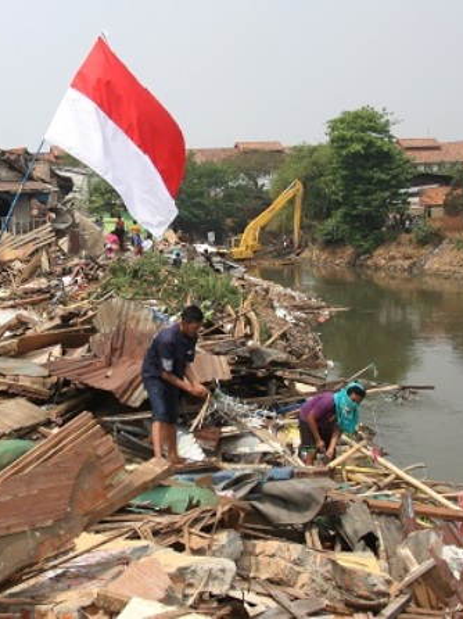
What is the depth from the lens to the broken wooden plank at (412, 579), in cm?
516.0
